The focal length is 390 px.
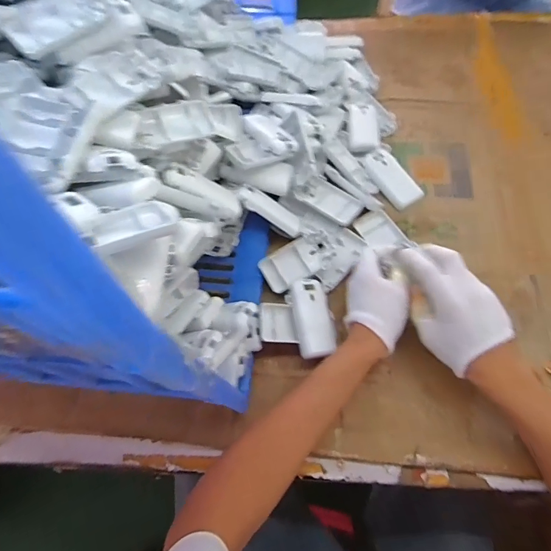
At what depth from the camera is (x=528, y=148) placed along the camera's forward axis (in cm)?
55.1

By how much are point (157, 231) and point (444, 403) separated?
1.185 ft

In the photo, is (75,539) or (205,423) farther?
(75,539)

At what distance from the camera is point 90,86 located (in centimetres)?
37.6

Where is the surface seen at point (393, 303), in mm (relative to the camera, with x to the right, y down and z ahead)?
(126, 30, 420)

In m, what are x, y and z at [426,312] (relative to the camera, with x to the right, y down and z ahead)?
(0.159, 0.039, 0.412)

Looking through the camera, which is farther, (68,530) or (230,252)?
(68,530)

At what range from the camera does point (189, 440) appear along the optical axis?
441 millimetres

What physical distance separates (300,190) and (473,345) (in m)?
0.288

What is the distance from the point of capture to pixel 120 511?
152.3 centimetres

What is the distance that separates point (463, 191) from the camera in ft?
1.807

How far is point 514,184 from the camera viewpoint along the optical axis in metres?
0.530

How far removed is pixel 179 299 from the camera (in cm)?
40.6

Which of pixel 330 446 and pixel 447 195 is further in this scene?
pixel 447 195

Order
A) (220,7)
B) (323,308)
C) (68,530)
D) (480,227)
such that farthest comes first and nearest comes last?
(68,530) > (220,7) > (480,227) > (323,308)

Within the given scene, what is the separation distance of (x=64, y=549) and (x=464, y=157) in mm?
1782

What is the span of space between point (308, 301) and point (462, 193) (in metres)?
0.283

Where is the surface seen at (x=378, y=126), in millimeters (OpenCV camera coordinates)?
(152, -220, 579)

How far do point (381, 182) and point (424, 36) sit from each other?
1.165ft

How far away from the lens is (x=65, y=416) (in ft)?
1.477

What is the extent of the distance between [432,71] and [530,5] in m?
0.490

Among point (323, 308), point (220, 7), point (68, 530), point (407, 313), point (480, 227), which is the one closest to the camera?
point (407, 313)

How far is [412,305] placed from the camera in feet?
1.391
